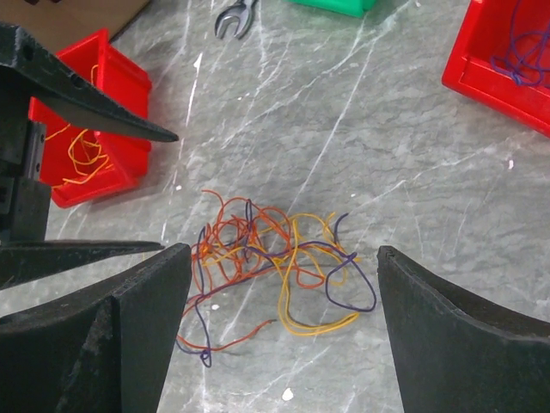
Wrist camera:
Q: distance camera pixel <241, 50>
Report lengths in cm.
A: Close to 44.2 cm.
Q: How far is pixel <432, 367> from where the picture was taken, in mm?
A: 86 mm or so.
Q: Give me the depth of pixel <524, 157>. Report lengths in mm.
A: 282 mm.
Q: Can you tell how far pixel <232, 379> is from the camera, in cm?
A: The camera is 34.3 cm from pixel <232, 379>.
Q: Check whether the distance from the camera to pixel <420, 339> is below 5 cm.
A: No
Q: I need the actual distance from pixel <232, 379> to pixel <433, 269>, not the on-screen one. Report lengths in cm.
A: Just about 20.4 cm.
